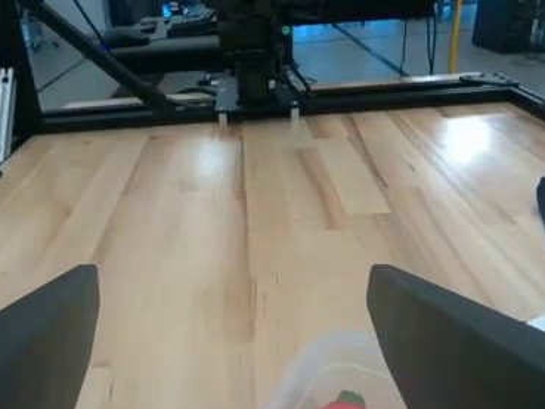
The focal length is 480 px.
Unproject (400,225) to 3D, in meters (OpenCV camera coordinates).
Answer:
(0.111, 0.018, 0.447)

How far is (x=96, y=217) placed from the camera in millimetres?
469

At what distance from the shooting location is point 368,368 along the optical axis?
243 millimetres

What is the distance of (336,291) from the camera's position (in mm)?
364

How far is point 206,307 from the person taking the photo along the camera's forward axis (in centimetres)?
34.6

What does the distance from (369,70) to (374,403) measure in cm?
326.0

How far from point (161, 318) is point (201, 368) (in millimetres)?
58

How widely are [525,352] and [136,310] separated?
1.005 feet

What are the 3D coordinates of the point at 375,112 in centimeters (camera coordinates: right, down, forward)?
(14.8, -13.5, 73.3)

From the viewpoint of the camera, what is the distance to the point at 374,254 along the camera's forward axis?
405 mm

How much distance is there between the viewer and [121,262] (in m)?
0.398

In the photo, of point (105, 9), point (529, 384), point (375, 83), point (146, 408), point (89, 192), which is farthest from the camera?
point (105, 9)

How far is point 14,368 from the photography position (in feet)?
0.201

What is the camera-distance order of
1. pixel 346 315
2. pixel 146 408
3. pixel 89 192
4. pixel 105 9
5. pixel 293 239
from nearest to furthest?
pixel 146 408 < pixel 346 315 < pixel 293 239 < pixel 89 192 < pixel 105 9

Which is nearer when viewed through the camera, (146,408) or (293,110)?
(146,408)

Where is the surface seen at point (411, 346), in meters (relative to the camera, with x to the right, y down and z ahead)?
(0.025, 0.027, 0.095)

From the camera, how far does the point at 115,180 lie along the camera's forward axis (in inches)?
21.63

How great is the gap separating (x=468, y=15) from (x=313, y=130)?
4.386 m

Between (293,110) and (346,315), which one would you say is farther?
(293,110)

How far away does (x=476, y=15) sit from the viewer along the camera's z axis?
422.4 centimetres

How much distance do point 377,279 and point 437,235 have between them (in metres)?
0.341

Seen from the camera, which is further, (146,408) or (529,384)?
(146,408)
